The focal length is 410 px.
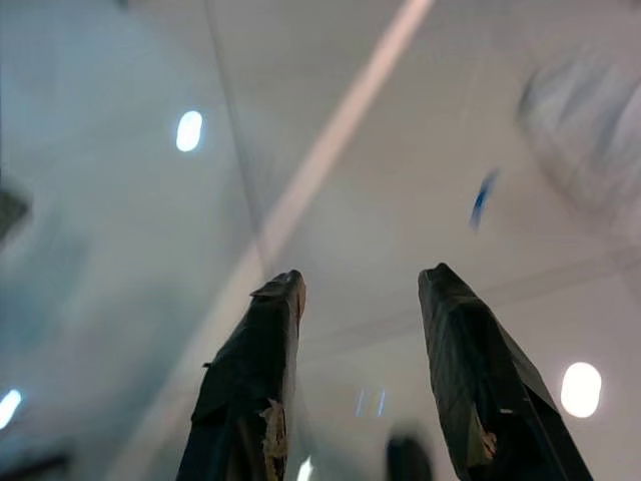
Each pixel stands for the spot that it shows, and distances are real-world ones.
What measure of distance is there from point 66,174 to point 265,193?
1.486ft

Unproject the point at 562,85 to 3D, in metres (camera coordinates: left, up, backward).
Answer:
(-0.419, 0.271, -0.715)

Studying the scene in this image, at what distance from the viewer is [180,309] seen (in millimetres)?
782

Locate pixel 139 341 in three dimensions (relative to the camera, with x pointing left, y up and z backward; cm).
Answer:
(35.6, -19.6, -79.2)

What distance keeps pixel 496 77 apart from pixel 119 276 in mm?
830

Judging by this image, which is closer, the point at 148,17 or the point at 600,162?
the point at 600,162

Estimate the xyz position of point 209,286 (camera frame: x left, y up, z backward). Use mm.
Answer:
(214, -88, -774)

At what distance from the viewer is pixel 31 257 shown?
853 millimetres

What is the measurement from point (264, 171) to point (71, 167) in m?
0.436

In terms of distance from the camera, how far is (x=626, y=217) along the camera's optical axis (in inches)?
26.24

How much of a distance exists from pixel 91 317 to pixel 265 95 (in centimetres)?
56.6

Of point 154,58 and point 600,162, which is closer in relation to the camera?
point 600,162

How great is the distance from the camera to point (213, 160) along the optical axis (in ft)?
2.695

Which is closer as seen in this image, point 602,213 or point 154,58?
point 602,213

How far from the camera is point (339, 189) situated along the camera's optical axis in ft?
2.530

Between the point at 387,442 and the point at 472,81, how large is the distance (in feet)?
2.178

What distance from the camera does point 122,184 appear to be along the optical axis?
2.769 ft

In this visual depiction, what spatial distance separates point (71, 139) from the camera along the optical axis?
35.12 inches

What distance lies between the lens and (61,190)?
86.8cm

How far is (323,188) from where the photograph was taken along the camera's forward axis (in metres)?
0.776

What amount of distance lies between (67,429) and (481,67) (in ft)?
3.493
